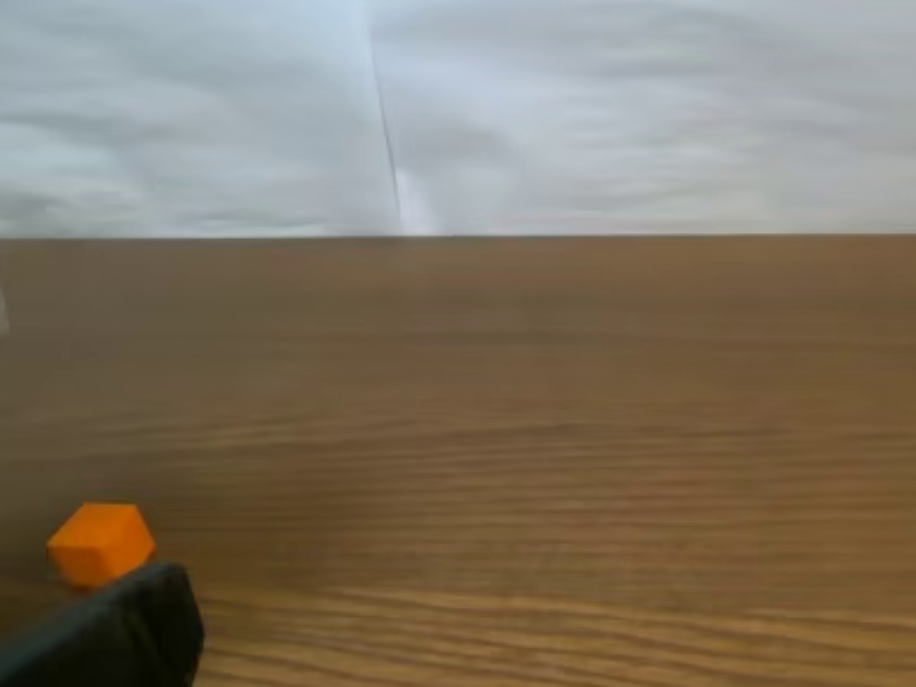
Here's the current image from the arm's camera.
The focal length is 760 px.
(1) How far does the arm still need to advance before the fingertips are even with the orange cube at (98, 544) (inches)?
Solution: The orange cube at (98, 544): 6.8 in.
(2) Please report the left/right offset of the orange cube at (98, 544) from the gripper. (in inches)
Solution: It comes to 8.0 in to the left.
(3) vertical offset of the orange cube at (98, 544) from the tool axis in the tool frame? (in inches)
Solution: Shift 5.7 in down.
